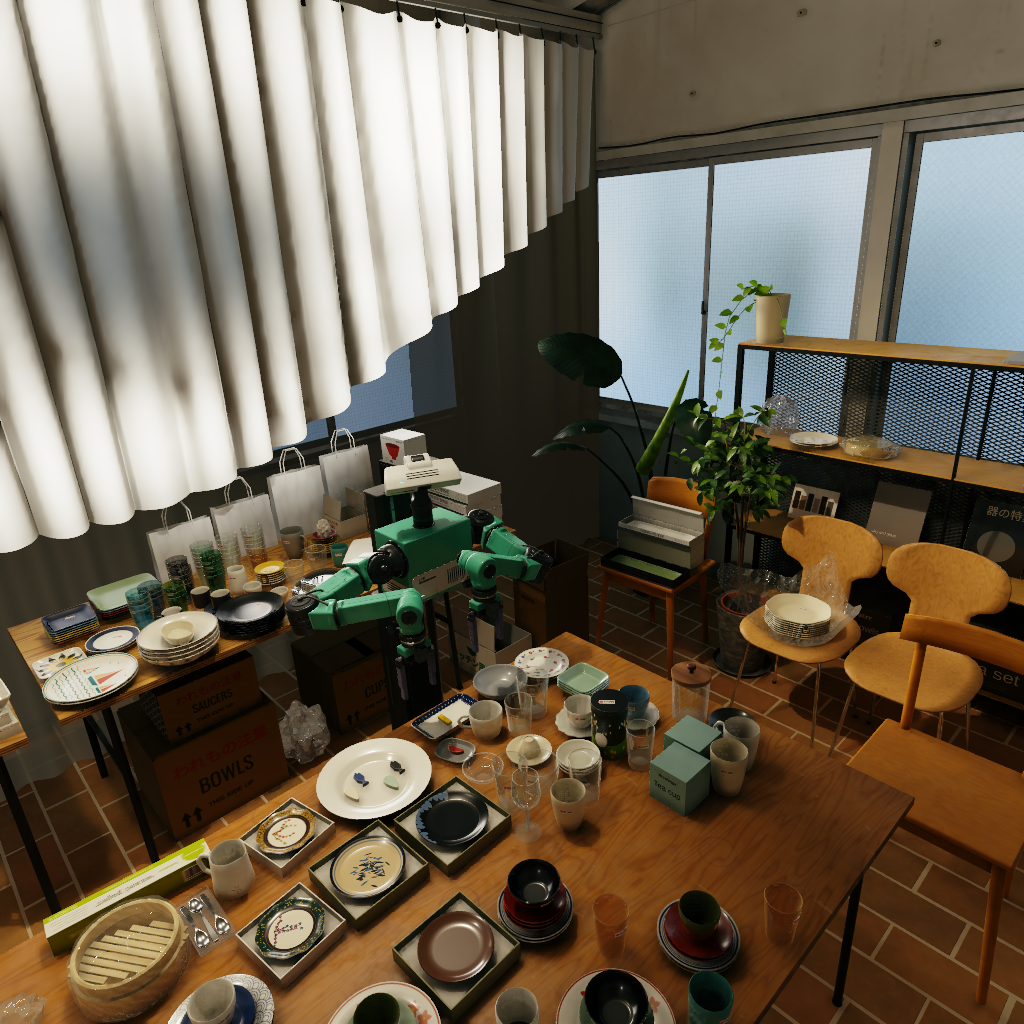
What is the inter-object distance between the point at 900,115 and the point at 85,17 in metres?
2.956

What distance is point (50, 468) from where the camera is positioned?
2.428m

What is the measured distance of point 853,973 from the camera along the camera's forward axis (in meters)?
1.997

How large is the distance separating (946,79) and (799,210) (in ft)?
2.332

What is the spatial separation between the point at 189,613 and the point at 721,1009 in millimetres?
1965

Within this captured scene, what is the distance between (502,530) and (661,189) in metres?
2.532

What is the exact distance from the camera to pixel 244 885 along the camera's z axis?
1.504 m

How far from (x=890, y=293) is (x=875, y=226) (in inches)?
11.48

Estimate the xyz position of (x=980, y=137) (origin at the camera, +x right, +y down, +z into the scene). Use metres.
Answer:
(1.818, -1.453, 2.792)

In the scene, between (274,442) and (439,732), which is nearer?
(439,732)

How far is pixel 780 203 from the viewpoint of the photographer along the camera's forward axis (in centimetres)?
338.1

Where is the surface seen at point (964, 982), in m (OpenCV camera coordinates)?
(1.231, 1.280, 1.958)

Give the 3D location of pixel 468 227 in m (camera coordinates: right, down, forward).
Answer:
(-0.207, -1.357, 3.432)

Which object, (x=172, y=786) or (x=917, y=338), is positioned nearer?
(x=172, y=786)

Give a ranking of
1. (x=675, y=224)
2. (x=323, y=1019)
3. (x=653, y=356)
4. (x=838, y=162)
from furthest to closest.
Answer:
(x=653, y=356) > (x=675, y=224) > (x=838, y=162) > (x=323, y=1019)

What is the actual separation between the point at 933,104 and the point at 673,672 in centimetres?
249.5

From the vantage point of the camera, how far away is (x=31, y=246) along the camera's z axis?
2.276 metres

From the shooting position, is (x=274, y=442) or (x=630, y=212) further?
(x=630, y=212)

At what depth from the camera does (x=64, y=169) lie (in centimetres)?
232.7

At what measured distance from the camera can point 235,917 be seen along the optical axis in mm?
1460

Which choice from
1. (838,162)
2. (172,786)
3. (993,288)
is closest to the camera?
(172,786)

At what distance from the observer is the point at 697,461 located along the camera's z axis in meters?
2.995

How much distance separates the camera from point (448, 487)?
3.166 meters
